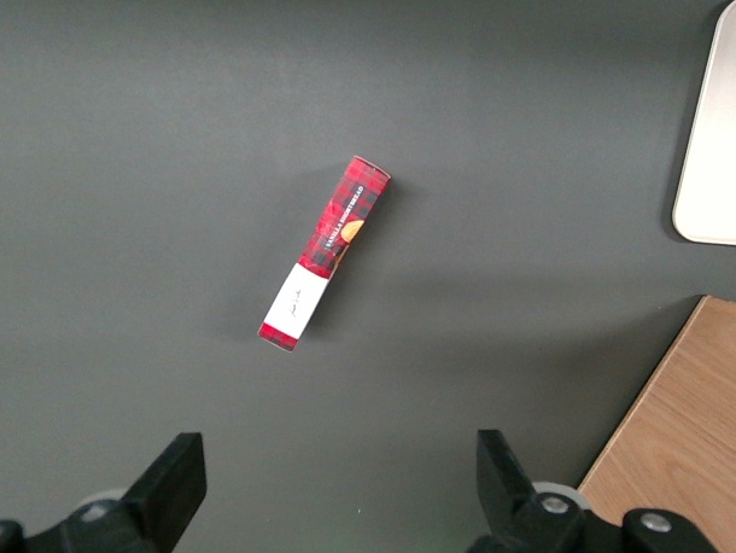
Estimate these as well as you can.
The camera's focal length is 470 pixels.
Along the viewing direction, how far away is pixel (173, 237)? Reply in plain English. It's about 54.7 cm away.
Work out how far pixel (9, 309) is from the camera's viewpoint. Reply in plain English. I'd estimate 56.3 cm.
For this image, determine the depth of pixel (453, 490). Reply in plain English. Maybe 63.5 cm.
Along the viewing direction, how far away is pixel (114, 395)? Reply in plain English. Pixel (114, 395) sits about 59.3 cm away.
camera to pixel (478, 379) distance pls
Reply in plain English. Close to 59.2 cm.
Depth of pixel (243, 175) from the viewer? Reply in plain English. I'd say 53.0 cm.
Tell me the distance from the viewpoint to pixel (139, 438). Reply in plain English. About 60.9 cm from the camera.
